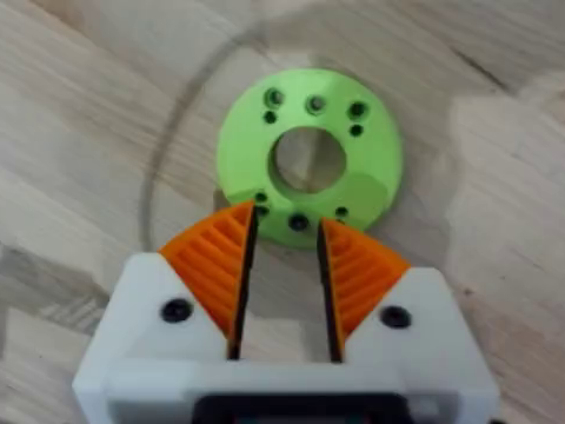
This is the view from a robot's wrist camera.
1. The point at (179,381) vs the point at (115,184), which is nearer the lens?
the point at (179,381)
2. Would you say the point at (37,157) sits under 40 cm away from the camera? Reply YES or NO.
YES
3. Would the point at (11,81) be more than 10 cm from the camera in this shot? Reply YES or NO.
YES
